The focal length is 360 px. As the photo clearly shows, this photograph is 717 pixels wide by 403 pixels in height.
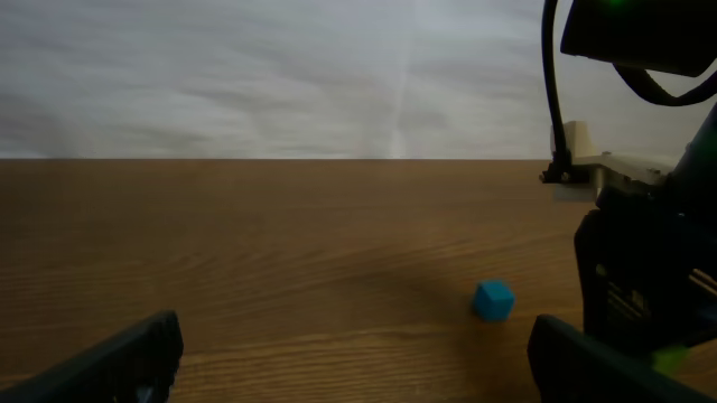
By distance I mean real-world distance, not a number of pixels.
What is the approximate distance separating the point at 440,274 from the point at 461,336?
0.277 feet

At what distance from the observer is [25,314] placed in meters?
0.303

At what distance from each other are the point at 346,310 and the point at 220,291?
0.403 feet

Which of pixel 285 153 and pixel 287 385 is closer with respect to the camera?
pixel 287 385

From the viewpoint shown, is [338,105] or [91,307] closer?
[91,307]

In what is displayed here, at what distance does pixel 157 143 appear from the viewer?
0.575m

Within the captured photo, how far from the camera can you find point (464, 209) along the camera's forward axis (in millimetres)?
541

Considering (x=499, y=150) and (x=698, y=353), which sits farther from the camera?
(x=499, y=150)

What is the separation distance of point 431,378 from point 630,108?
2.507ft

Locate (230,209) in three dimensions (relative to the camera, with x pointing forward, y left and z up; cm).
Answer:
(47.7, 15.8, -1.0)

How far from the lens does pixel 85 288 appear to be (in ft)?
1.099

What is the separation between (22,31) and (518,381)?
2.252ft

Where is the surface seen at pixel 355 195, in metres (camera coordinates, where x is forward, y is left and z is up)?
(0.546, -0.008, 0.011)

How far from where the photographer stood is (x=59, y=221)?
1.370 feet

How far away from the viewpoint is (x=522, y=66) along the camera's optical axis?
0.646 meters

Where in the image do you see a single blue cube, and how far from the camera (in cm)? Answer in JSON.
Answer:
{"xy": [493, 300], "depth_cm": 34.1}

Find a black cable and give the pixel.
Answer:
(551, 90)

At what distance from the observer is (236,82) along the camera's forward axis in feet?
1.826

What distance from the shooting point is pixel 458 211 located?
53.6 cm
